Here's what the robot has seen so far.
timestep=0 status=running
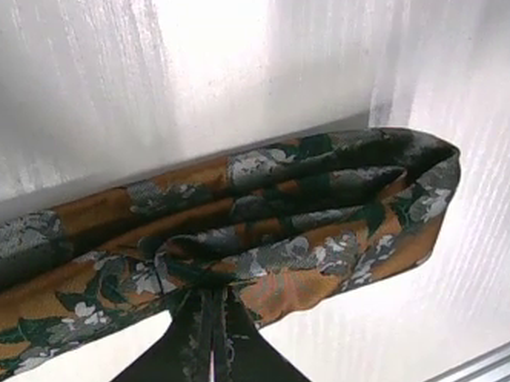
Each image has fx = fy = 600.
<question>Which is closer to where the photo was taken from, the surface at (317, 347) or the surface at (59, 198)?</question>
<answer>The surface at (59, 198).</answer>
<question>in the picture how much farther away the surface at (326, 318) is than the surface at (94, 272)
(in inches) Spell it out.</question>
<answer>Three inches.</answer>
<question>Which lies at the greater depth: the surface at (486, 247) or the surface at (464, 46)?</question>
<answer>The surface at (486, 247).</answer>
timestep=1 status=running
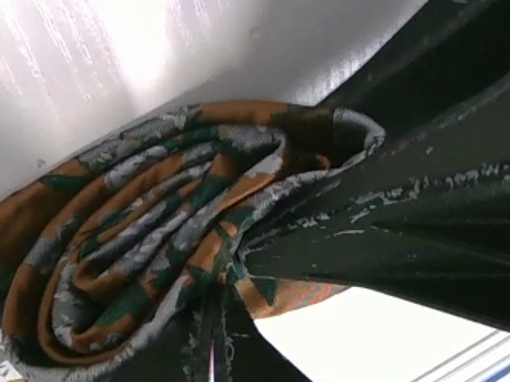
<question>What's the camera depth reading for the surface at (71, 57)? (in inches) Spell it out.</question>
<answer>Five inches.</answer>
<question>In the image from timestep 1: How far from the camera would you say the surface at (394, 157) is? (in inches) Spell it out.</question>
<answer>Four inches.</answer>
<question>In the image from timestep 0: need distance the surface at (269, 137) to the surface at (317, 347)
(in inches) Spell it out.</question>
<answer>Four inches.</answer>
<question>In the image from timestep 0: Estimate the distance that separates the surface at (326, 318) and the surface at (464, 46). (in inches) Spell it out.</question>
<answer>Four inches.</answer>
